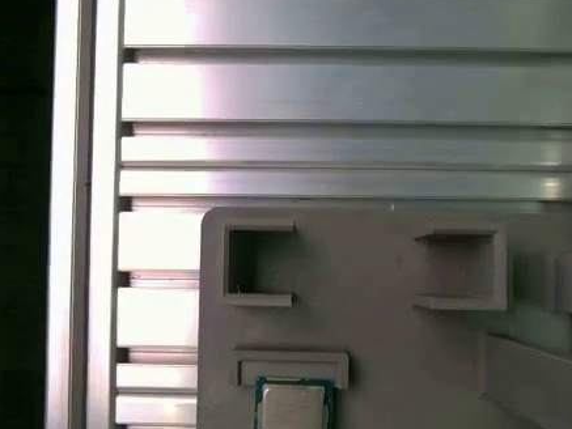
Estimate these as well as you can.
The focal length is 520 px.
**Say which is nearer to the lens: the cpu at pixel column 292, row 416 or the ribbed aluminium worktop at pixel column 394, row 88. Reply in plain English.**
Looks like the cpu.

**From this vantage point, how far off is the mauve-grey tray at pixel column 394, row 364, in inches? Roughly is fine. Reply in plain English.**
I'd estimate 10 inches.

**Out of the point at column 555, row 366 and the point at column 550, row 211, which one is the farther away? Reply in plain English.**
the point at column 550, row 211

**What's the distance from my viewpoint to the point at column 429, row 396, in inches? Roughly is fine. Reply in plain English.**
Approximately 10 inches.

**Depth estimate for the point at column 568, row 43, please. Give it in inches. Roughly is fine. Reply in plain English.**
Estimated at 11 inches.

